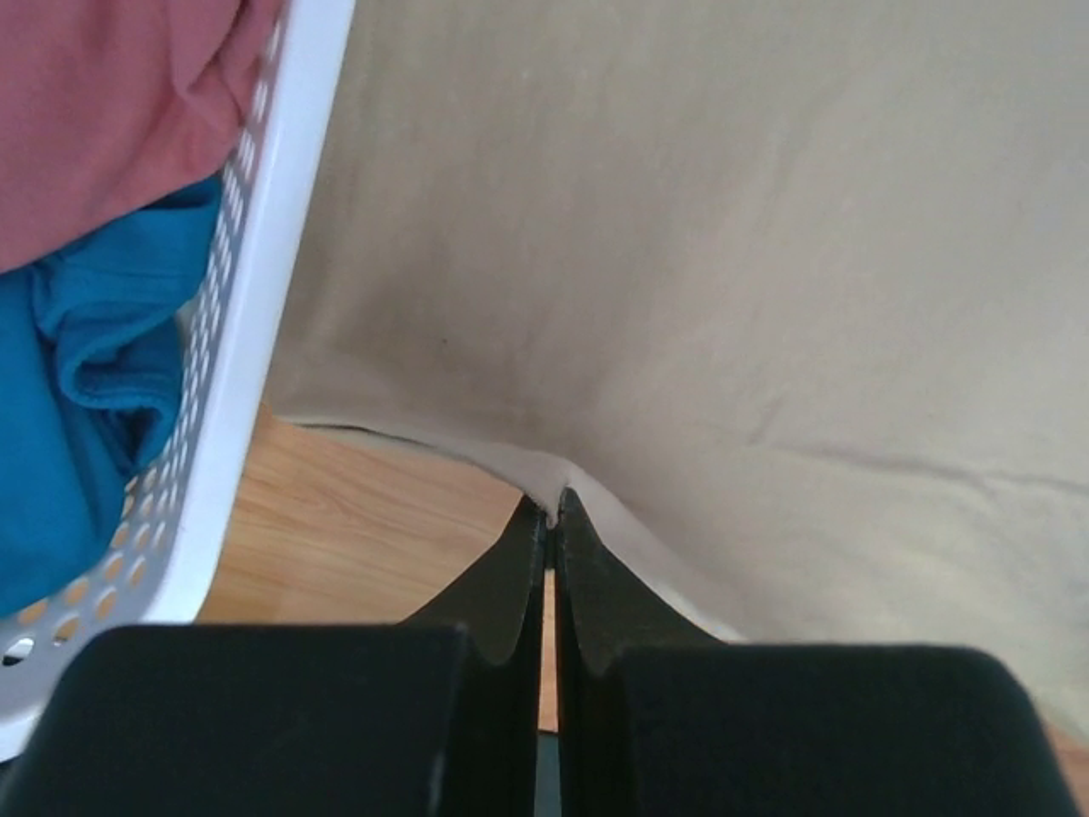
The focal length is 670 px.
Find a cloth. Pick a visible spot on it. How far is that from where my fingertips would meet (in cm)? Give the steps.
Where the fingertips would meet: at (551, 505), depth ≈ 14.9 cm
Cloth: at (89, 332), depth ≈ 16.2 cm
Forward = object depth - fingertip depth = 16.2 - 14.9 = 1.3 cm
Right of the fingertips ≈ -11.4 cm
Down from the fingertips ≈ -4.0 cm
Distance = √(forward² + right² + down²) = √(1.3² + (-11.4)² + (-4.0)²) = 12.2 cm
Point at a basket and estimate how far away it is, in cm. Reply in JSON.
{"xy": [153, 577], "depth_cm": 15.0}
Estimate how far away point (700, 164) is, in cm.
23.4
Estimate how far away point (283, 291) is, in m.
0.126
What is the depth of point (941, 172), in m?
0.267
